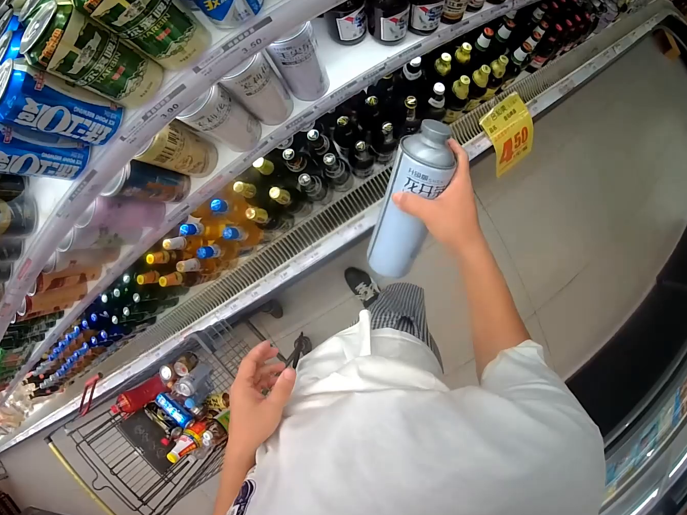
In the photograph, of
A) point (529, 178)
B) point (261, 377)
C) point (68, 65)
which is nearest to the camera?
point (68, 65)

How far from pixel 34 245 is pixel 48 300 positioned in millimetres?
321

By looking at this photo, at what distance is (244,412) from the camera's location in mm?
352

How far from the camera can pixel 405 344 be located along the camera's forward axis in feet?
1.631

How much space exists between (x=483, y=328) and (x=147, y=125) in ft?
1.595

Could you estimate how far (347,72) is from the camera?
1.775ft

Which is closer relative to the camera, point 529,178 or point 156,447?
point 156,447

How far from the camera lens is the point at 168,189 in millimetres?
498

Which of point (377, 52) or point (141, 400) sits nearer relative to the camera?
point (377, 52)

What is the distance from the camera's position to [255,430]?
13.63 inches

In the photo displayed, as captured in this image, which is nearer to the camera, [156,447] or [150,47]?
[150,47]

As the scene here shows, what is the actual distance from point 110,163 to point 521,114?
44.47 inches

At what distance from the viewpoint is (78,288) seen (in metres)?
0.563

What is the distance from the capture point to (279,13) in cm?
25.7

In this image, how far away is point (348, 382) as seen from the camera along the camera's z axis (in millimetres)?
392

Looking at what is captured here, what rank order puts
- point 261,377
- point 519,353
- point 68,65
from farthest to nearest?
1. point 261,377
2. point 519,353
3. point 68,65

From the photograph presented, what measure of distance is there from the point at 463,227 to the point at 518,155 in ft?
2.840

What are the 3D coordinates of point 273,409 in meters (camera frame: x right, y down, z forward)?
(-0.083, 0.196, 0.365)

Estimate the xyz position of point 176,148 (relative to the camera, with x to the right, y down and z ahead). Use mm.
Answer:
(-261, -176, 430)

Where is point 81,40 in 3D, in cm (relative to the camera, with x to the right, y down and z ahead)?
(-20.4, -18.2, 14.1)

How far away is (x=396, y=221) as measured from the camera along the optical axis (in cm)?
44.0

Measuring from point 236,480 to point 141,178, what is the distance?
48.2 centimetres

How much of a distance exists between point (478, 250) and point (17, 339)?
45.73 inches
